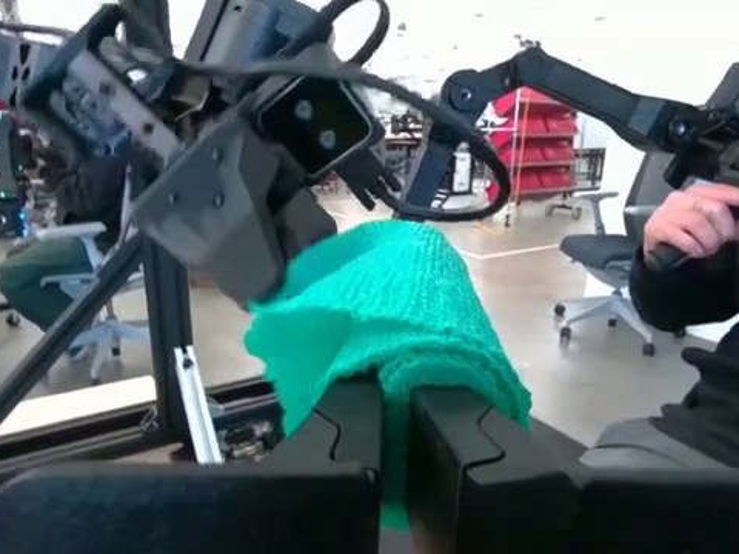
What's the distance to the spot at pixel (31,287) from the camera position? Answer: 182.2 cm
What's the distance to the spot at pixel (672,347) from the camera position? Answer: 273.4 cm
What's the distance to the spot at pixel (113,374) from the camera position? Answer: 225.9 cm
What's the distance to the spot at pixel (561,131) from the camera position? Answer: 468.9 cm
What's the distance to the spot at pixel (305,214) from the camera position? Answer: 22.8 cm
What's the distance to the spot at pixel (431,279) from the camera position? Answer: 11.0 cm
